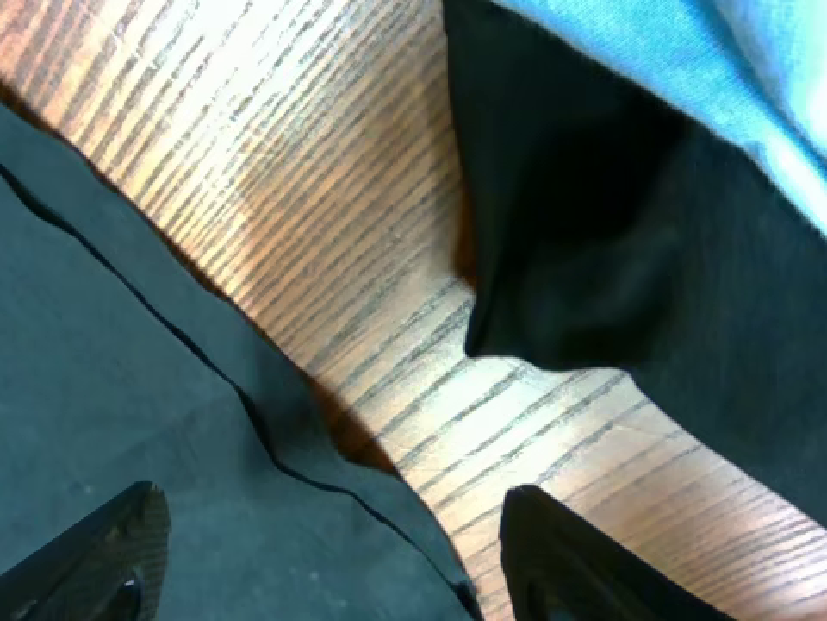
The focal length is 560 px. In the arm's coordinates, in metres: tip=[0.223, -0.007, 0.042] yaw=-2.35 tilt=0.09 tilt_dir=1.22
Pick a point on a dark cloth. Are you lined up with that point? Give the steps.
Dark cloth: at (660, 275)
Spot straight below the gripper: (351, 355)
Offset right in the image ≈ 0.055 m
Offset up in the image ≈ 0.036 m
Image right, in the arm's axes = (cos(yaw), sin(yaw)) = (cos(-2.35), sin(-2.35)) = (-0.703, -0.711)
Image up, in the arm's axes = (-sin(yaw), cos(yaw)) = (0.711, -0.703)
Move = offset right × image right + offset up × image up = 0.055 × (-0.703, -0.711) + 0.036 × (0.711, -0.703) = (-0.013, -0.064) m
Target = tip + move = (0.223, -0.007) + (-0.013, -0.064) = (0.210, -0.071) m
Distance to move = √((-0.013)² + (-0.064)²) = 0.065 m
Lined up (within 0.02 m)? 0.065 ≥ 0.02, so no
